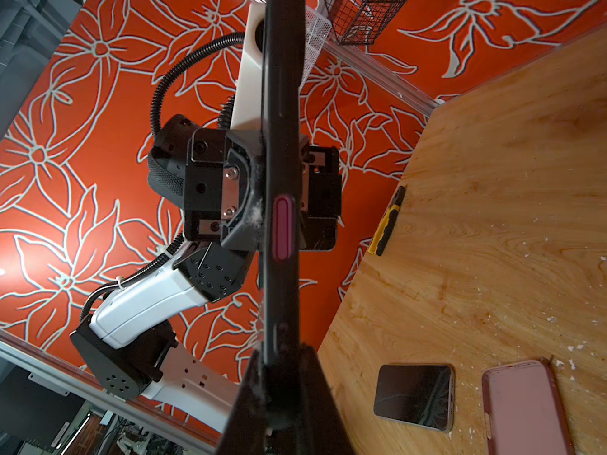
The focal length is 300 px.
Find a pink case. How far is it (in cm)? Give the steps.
Pixel: (527, 426)
Endpoints: (486, 420), (564, 413)
Span in the image = √((564 − 486)² + (420 − 413)²) = 78 px
Physical span ≈ 7.7 cm
Depth = focal length × physical span / span in the image = 300 × 7.7 / 78 = 29.6 cm
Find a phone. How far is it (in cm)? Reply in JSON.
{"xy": [416, 388], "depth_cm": 43.0}
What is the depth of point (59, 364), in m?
0.728
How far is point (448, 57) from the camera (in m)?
0.696
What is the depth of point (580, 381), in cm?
27.4
